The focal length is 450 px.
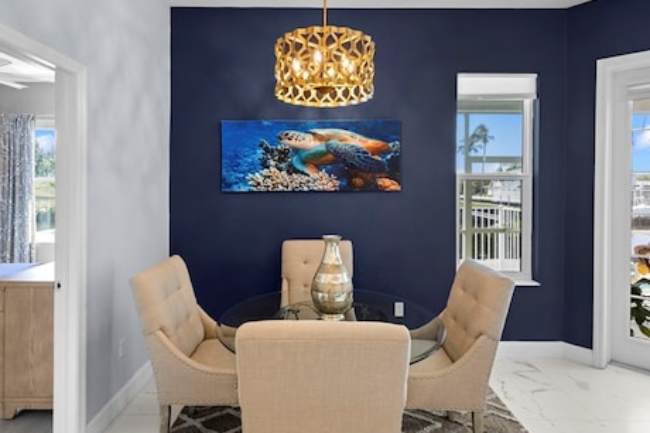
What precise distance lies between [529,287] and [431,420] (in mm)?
1556

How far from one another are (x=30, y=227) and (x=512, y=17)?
19.3 feet

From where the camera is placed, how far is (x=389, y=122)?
11.5 ft

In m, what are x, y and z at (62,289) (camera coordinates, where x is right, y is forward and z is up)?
(-1.31, 2.25, -0.36)

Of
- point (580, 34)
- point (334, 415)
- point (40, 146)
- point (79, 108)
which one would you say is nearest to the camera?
point (334, 415)

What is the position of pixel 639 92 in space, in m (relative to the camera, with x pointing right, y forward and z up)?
(2.36, 3.33, 0.94)

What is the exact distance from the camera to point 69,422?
230cm

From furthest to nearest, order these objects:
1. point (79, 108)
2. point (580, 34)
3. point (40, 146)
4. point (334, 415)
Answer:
1. point (40, 146)
2. point (580, 34)
3. point (79, 108)
4. point (334, 415)

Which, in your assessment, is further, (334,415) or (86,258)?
(86,258)

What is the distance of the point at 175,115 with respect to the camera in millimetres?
3550

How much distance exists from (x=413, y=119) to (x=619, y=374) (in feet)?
7.99

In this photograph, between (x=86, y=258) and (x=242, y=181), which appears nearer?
(x=86, y=258)

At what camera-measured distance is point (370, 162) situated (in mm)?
3549

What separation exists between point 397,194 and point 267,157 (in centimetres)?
109

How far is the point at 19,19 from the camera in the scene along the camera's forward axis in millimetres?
1748

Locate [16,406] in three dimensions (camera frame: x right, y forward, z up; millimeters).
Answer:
(-1793, 2647, -1096)

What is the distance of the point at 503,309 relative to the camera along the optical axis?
2091 millimetres

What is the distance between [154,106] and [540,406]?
3.32 meters

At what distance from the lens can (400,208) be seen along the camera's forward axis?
3627 millimetres

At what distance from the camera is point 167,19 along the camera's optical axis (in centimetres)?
344

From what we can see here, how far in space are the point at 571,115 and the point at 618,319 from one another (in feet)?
5.32

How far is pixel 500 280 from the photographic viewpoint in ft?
7.03

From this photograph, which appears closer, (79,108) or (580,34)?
(79,108)
